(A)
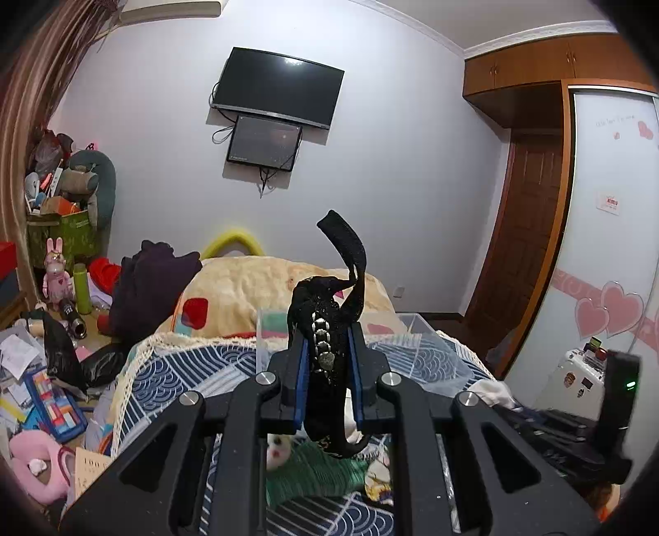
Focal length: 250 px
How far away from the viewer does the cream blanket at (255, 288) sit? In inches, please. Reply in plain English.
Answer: The camera is 28.6 inches from the cream blanket at (255, 288).
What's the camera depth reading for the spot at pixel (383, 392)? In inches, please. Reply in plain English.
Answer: It's 2.9 inches away.
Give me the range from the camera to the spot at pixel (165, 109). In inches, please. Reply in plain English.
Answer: The depth is 42.6 inches.
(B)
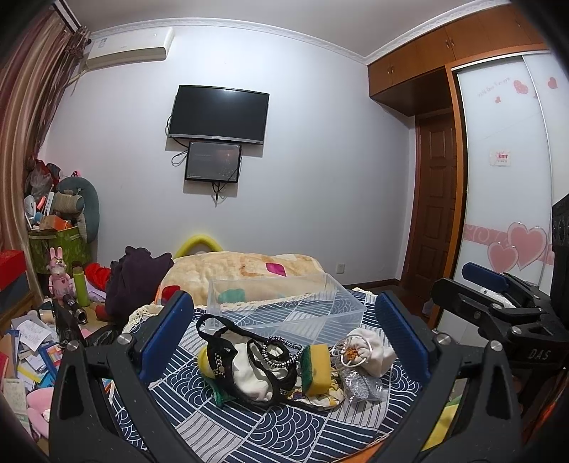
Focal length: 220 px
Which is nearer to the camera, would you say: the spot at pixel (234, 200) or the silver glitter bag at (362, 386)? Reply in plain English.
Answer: The silver glitter bag at (362, 386) is nearer the lens.
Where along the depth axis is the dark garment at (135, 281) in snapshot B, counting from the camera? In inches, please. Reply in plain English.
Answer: Roughly 25.2 inches from the viewpoint.
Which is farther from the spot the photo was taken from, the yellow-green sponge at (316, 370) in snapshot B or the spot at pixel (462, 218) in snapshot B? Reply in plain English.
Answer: I'd go with the spot at pixel (462, 218) in snapshot B.
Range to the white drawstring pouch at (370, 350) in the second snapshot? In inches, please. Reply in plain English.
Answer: The camera is 9.4 inches from the white drawstring pouch at (370, 350) in the second snapshot.
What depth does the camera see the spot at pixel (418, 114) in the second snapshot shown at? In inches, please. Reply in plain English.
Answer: About 77.6 inches.
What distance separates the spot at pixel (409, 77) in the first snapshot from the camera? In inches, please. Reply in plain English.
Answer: The spot at pixel (409, 77) in the first snapshot sits about 56.7 inches away.
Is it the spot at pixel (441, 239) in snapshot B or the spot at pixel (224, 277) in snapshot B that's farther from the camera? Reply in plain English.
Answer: That would be the spot at pixel (441, 239) in snapshot B.
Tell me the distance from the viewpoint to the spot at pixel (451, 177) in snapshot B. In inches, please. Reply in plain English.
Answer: 65.4 inches from the camera.
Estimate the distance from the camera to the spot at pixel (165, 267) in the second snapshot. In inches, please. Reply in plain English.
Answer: It's roughly 31.5 inches from the lens.
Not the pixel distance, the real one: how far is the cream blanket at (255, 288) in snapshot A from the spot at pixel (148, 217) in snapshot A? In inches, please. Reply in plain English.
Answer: They're about 45.0 inches apart.
